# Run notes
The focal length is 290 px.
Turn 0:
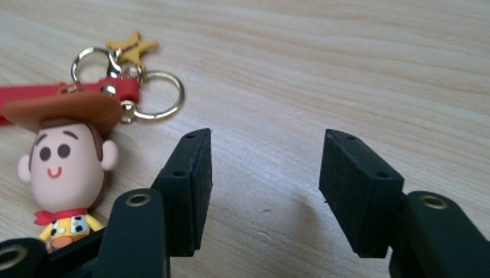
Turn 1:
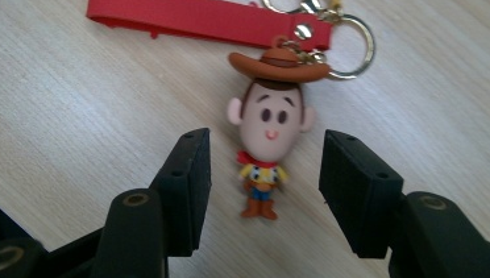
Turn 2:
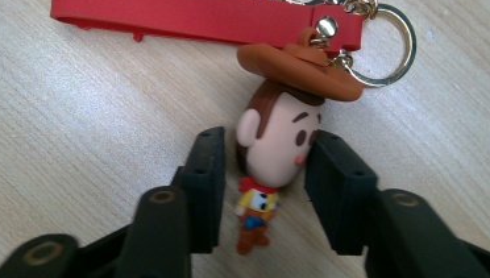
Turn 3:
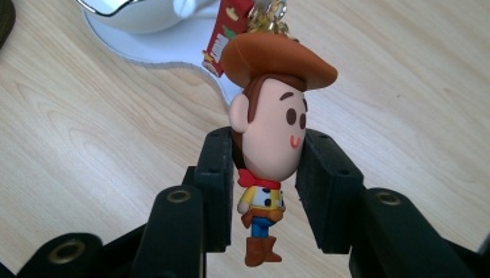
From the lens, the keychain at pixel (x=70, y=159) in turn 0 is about four inches away.
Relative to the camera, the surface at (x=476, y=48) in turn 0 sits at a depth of seven inches.
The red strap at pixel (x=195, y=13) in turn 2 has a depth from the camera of four inches.
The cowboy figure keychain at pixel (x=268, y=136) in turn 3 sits four inches from the camera.
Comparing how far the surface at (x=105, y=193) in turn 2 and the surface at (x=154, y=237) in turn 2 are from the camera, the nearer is the surface at (x=154, y=237) in turn 2.
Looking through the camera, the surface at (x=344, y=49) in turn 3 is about twelve inches away.
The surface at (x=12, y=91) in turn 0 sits five inches from the camera.
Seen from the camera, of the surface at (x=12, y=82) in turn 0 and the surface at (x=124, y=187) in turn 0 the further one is the surface at (x=12, y=82) in turn 0.
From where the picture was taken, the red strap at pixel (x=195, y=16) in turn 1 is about five inches away.
